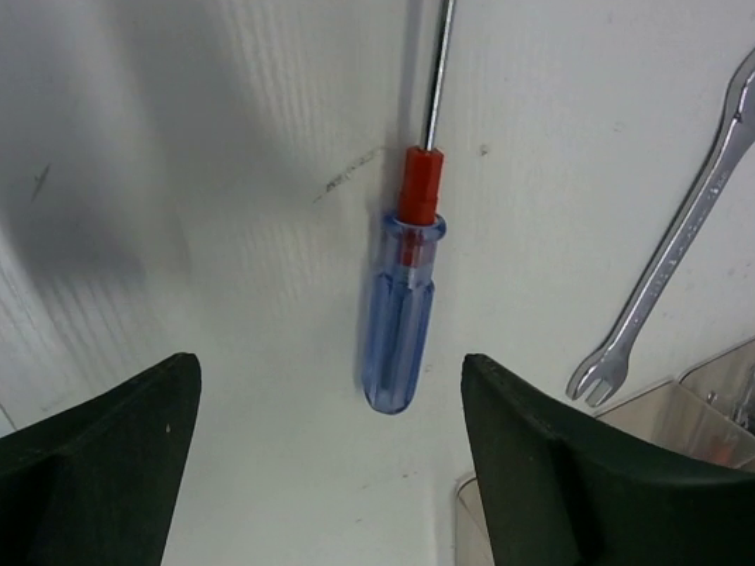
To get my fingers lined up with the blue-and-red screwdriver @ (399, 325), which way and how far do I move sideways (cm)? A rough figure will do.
right by 2

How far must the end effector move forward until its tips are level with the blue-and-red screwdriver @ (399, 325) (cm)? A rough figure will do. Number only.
3

